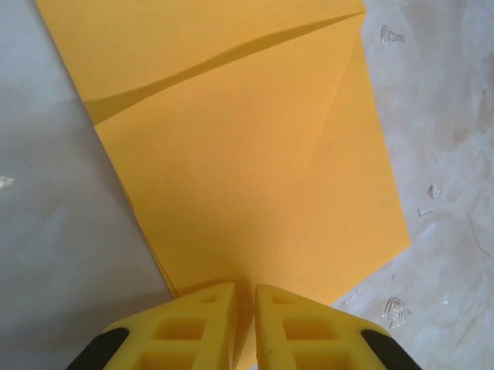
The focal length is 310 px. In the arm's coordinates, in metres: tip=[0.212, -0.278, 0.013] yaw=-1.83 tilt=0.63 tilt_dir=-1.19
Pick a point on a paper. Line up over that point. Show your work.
Paper: at (232, 111)
Where the gripper would land: (241, 295)
Offset right in the image ~ -0.003 m
Offset up in the image ~ 0.056 m
Image right, in the arm's axes = (cos(yaw), sin(yaw)) = (cos(-1.83), sin(-1.83)) = (-0.256, -0.967)
Image up, in the arm's axes = (-sin(yaw), cos(yaw)) = (0.967, -0.256)
Move = offset right * image right + offset up * image up = -0.003 * (-0.256, -0.967) + 0.056 * (0.967, -0.256) = (0.055, -0.011) m
Target = tip + move = (0.212, -0.278) + (0.055, -0.011) = (0.267, -0.289) m
Length of the move = sqrt(0.055**2 + (-0.011)**2) = 0.056 m
Already lined up (within 0.02 m)? 0.056 >= 0.02, so no
